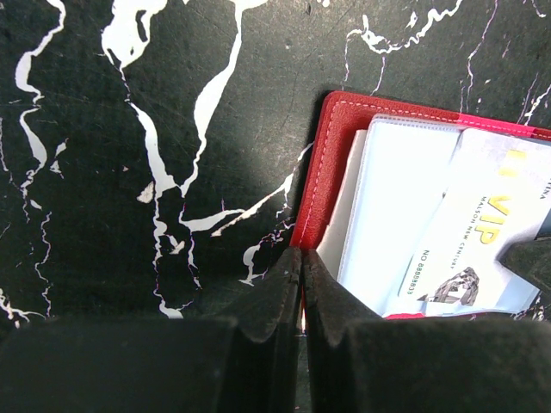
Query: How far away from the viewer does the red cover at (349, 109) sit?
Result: 12.9 cm
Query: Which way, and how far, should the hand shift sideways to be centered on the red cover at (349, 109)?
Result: 1.7 cm right
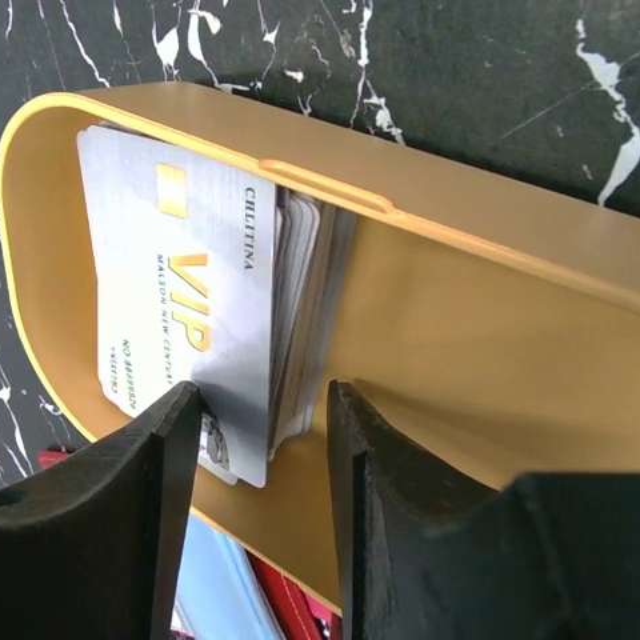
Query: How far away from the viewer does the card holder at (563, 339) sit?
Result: 12.2 cm
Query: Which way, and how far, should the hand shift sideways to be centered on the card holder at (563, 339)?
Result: 6.6 cm right
